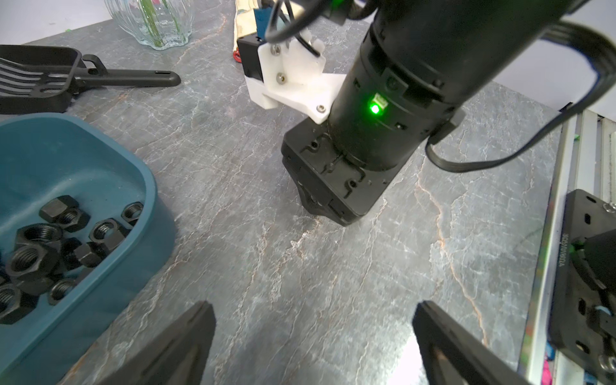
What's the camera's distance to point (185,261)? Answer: Looks like 7.5in.
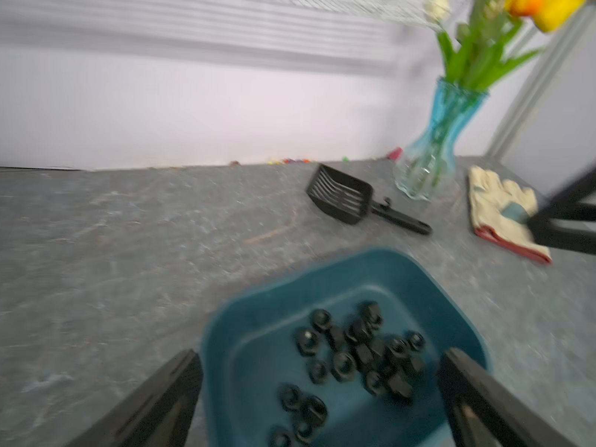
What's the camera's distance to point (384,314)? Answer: Looks like 12.2in.
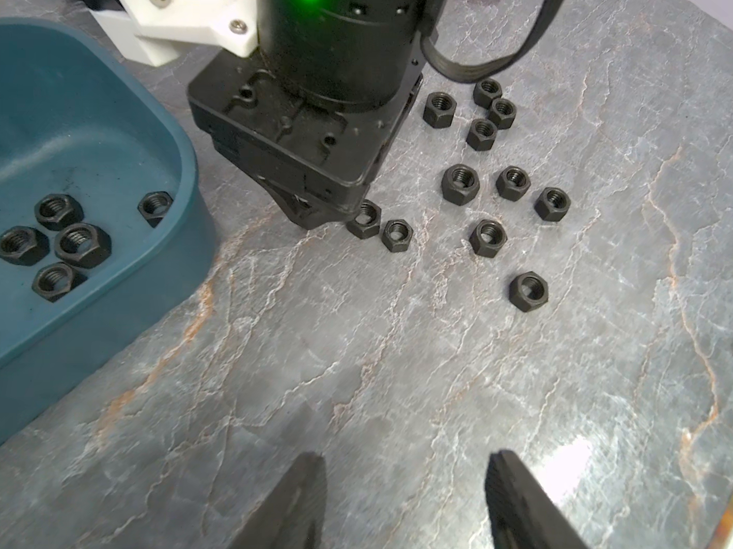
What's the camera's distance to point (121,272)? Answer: Looks like 5.6in.
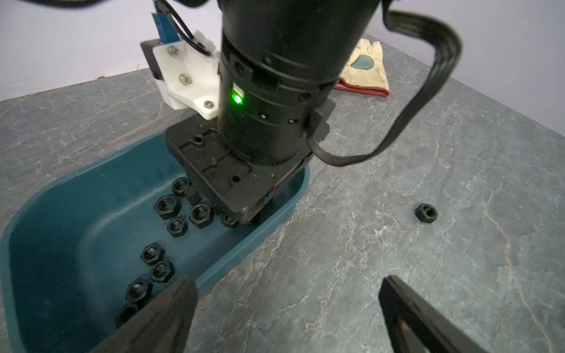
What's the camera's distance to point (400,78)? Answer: Looks like 18.4in.
